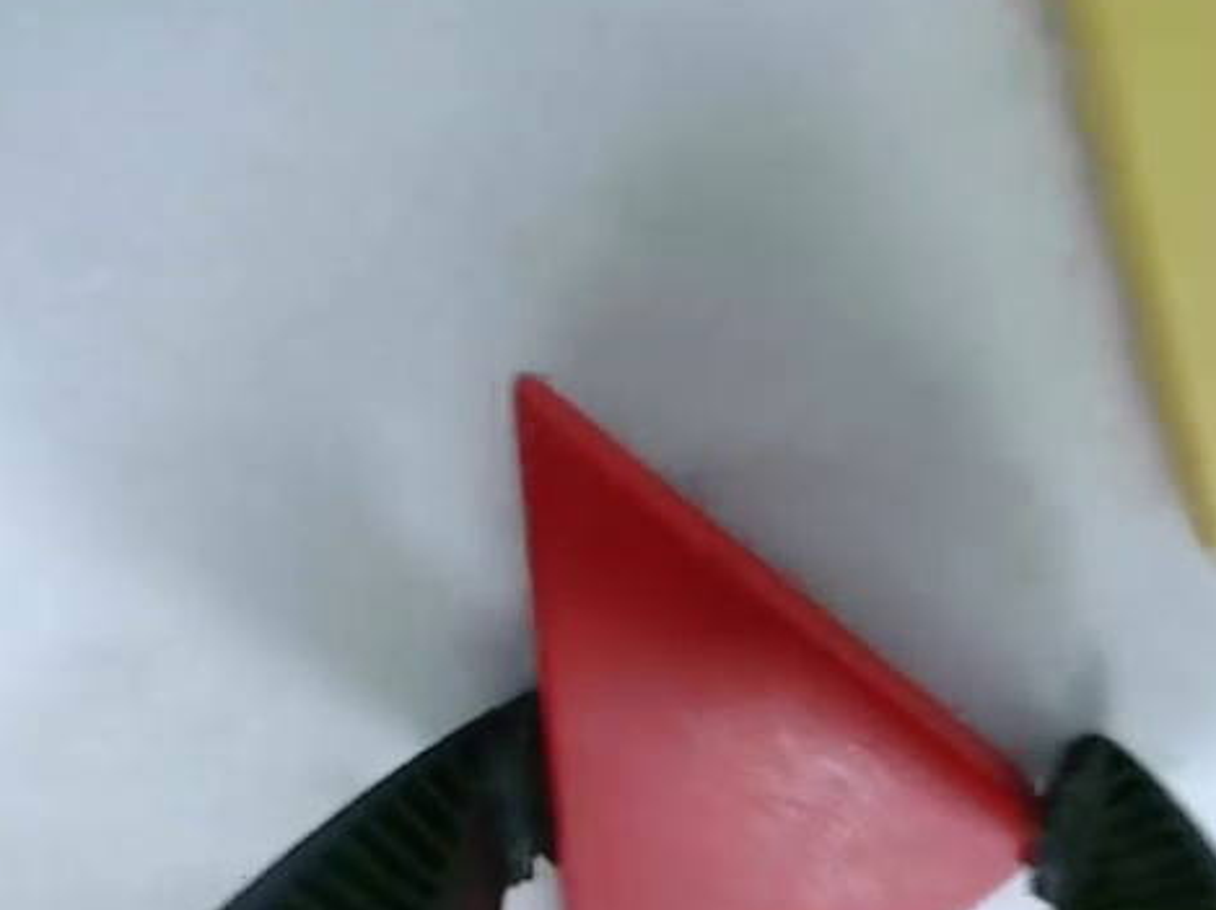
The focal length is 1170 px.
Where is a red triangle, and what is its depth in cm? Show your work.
Position in the image: (779, 817)
Edges: (552, 776), (970, 732)
Span in the image = sqrt((970 - 552)^2 + (776 - 732)^2) = 420 px
True span ≈ 4.5 cm
Depth = focal length * true span / span in the image = 1170 * 4.5 / 420 = 12.5 cm
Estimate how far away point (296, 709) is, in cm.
13.5
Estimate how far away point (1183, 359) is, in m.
0.110
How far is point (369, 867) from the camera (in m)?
0.098
